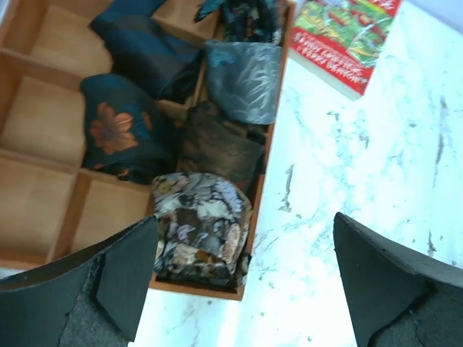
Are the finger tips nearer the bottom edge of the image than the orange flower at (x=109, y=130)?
Yes.

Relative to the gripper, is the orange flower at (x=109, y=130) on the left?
Yes

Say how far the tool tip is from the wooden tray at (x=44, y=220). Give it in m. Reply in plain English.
About 0.235 m.

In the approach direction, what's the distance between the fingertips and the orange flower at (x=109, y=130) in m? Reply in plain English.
Approximately 0.096 m.

